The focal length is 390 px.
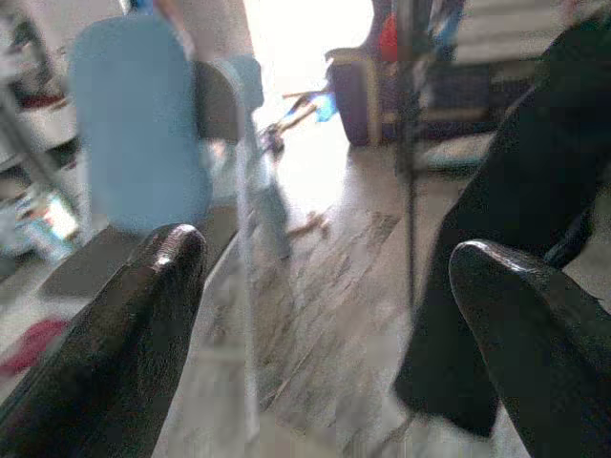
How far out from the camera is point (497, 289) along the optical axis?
82 millimetres

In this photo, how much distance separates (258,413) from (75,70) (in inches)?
32.10

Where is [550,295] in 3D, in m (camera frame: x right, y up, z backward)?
(0.044, -0.012, -0.069)

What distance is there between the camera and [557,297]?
0.224ft

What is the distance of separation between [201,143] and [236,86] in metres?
0.134

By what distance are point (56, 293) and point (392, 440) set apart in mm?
726

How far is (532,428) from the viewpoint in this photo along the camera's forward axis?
72mm

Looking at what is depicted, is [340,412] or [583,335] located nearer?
[583,335]

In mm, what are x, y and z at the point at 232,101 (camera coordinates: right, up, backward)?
(-149, 250, -764)

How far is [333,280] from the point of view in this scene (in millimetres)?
1173

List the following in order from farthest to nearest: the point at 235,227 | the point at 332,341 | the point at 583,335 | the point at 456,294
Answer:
the point at 332,341
the point at 235,227
the point at 456,294
the point at 583,335

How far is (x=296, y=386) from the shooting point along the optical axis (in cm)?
91.6

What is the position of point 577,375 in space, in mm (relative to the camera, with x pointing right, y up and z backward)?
(43, -24, -61)

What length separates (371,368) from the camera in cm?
92.0

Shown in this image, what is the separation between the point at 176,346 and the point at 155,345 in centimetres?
1.2

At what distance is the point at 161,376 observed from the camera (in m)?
0.073

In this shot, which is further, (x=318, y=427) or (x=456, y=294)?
(x=318, y=427)

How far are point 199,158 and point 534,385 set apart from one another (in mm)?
769

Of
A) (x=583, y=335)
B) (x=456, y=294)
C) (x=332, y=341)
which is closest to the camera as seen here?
(x=583, y=335)

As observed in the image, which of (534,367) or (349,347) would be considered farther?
(349,347)

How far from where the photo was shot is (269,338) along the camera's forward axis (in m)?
1.040

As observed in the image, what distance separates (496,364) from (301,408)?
2.881 feet

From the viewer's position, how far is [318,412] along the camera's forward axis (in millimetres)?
859
